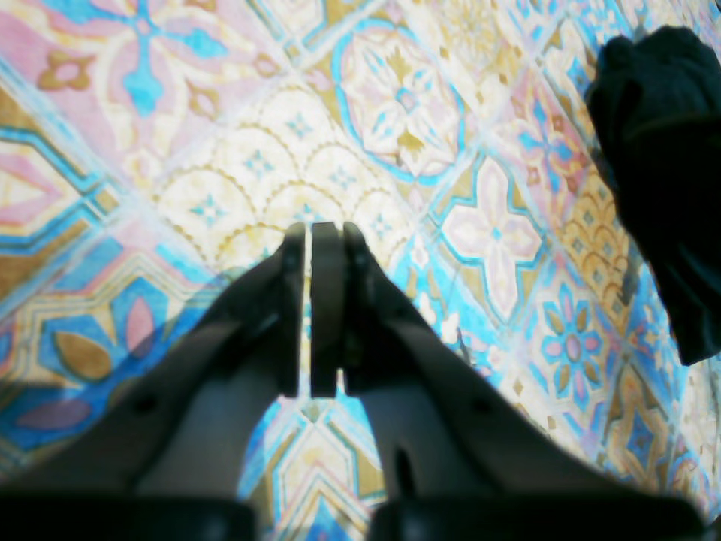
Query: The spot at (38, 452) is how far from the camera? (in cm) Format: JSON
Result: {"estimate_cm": 10.3}
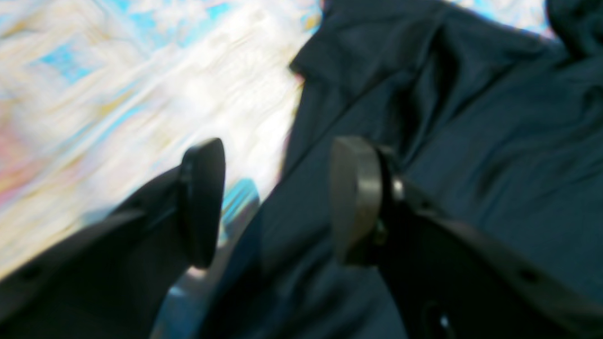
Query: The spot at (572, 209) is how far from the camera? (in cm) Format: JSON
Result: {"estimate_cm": 28.0}
